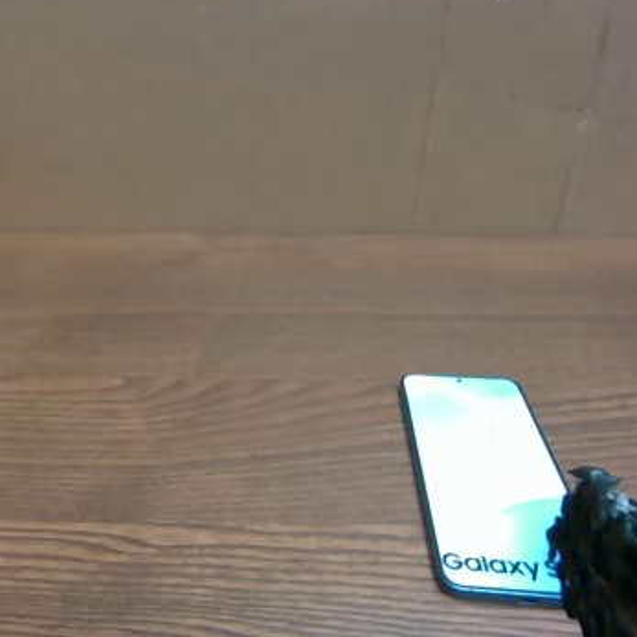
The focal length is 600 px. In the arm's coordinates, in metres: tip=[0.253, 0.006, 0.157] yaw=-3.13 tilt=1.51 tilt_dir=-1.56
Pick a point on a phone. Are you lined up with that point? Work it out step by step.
Phone: pixel (489, 480)
Going straight down, the gripper lands: below the picture
Offset right in the picture ≈ 0.135 m
Offset up in the picture ≈ 0.159 m
Picture right, in the arm's axes = (cos(yaw), sin(yaw)) = (cos(-3.13), sin(-3.13)) = (-1.000, -0.012)
Picture up, in the arm's axes = (-sin(yaw), cos(yaw)) = (0.012, -1.000)
Move = offset right × picture right + offset up × picture up = 0.135 × (-1.000, -0.012) + 0.159 × (0.012, -1.000) = (-0.133, -0.161) m
Target = tip + move = (0.253, 0.006) + (-0.133, -0.161) = (0.120, -0.155) m
Distance to move = √((-0.133)² + (-0.161)²) = 0.209 m
Lined up (within 0.02 m)? 0.209 ≥ 0.02, so no
